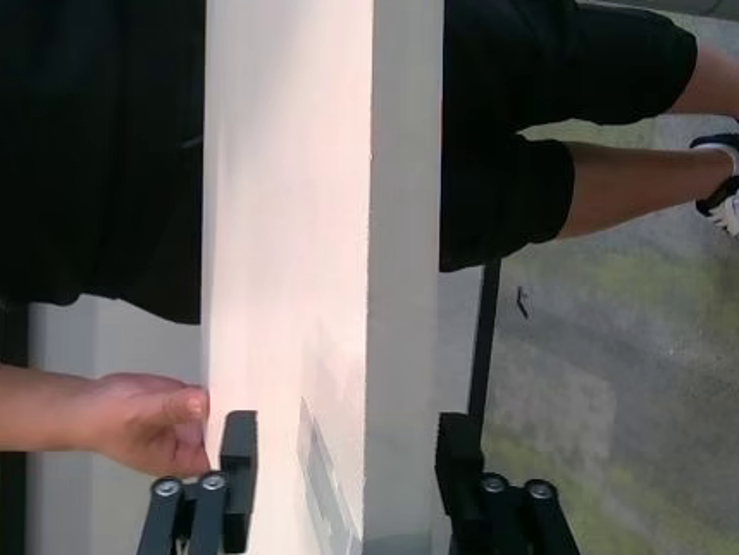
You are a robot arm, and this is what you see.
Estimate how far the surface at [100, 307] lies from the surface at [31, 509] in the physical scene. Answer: ~0.43 meters
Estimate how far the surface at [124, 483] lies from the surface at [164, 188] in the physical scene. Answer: ~1.03 meters
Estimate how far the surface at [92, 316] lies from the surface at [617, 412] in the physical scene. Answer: ~0.98 meters
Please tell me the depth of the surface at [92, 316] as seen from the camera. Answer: ~1.27 meters
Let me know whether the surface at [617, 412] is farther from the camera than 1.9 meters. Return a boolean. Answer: False
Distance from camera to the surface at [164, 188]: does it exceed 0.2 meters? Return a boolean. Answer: True
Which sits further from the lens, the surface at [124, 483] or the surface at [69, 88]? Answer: The surface at [124, 483]
